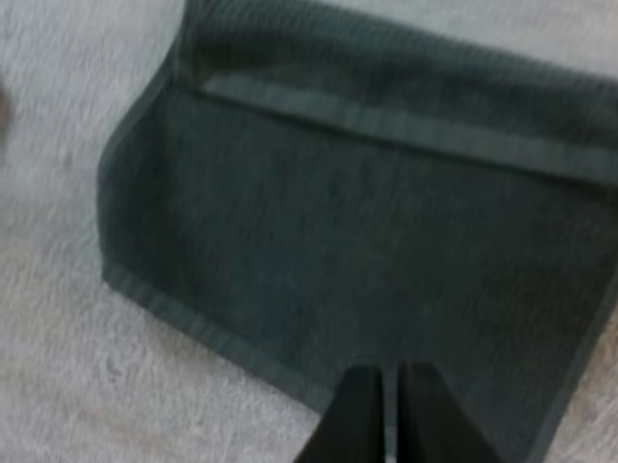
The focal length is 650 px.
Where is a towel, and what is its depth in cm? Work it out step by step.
Position in the image: (377, 226)
Edges: (116, 131), (617, 293)
Size in pixels = √((617 − 116)² + (293 − 131)²) = 527 px
True size ≈ 29.5 cm
Depth = focal length × true size ÷ size in pixels = 650 × 29.5 ÷ 527 = 36.4 cm
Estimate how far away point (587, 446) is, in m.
0.320
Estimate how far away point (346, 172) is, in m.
0.362
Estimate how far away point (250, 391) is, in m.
0.359
